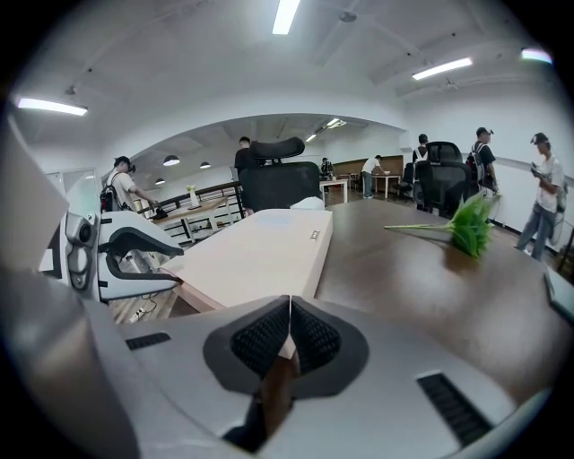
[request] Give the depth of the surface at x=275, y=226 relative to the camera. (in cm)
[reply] around 28.0 centimetres
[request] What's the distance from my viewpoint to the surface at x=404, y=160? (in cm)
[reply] around 310.7 centimetres
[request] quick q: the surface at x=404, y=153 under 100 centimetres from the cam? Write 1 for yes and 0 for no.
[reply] 0
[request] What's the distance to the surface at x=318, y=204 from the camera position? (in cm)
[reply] around 46.7 centimetres
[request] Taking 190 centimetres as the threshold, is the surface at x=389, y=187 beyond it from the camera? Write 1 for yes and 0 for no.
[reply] 1
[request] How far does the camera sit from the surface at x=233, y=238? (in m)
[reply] around 0.245 metres
